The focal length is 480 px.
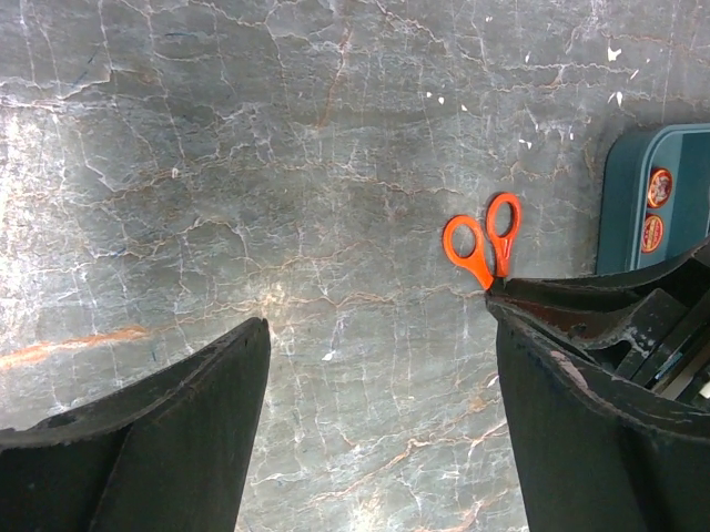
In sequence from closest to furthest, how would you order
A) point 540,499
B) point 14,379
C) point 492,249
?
1. point 540,499
2. point 14,379
3. point 492,249

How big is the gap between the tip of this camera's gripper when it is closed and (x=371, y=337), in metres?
0.091

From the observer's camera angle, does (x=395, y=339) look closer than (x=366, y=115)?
No

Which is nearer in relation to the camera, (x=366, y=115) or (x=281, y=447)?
(x=366, y=115)

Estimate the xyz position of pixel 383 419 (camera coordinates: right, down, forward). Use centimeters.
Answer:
(1.5, 8.2, 25.5)

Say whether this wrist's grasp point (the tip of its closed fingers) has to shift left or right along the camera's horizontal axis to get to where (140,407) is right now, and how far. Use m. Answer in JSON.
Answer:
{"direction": "left", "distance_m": 0.044}

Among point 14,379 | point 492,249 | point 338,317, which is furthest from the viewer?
point 492,249

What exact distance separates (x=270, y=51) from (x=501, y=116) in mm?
119

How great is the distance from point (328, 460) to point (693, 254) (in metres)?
0.190

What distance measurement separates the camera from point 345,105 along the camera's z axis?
204 millimetres

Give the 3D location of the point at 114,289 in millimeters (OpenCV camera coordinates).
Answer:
(-90, 9, 186)

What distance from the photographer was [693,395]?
0.142 m

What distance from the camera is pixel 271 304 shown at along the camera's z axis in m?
0.213

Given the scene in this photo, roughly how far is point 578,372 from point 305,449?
17.6 cm

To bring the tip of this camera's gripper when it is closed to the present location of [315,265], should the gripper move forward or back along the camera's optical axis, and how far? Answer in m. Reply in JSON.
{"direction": "forward", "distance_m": 0.068}

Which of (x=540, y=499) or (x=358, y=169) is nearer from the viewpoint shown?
(x=540, y=499)

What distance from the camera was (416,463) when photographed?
273mm

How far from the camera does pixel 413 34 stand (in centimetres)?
20.8

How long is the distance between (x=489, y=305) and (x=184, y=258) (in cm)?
15.9

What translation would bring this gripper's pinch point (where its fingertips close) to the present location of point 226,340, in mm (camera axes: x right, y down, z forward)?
(-40, 0, -27)

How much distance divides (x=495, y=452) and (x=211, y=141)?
0.815 ft

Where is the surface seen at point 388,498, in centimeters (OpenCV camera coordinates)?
(2.0, 13.2, 27.0)

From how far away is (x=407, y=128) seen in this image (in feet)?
0.716

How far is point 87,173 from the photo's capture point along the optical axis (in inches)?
6.81

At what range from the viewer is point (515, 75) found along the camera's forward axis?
9.25 inches

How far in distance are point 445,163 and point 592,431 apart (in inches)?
6.82

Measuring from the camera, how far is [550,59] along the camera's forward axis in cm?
24.2
